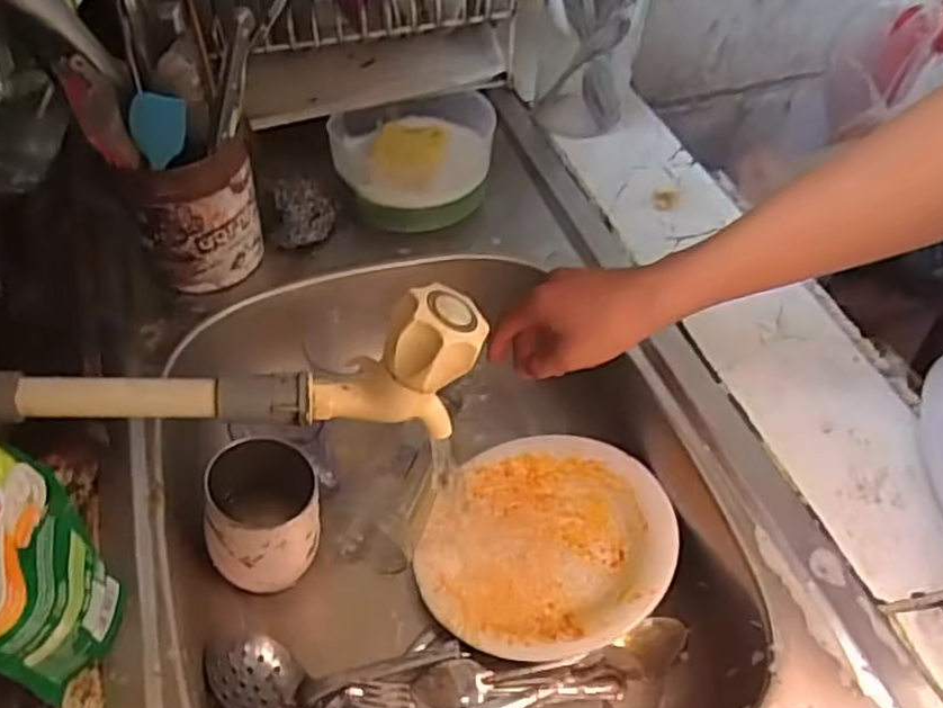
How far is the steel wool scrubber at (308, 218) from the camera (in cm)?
67.8
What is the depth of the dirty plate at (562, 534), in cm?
57.1
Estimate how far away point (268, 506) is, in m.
0.517
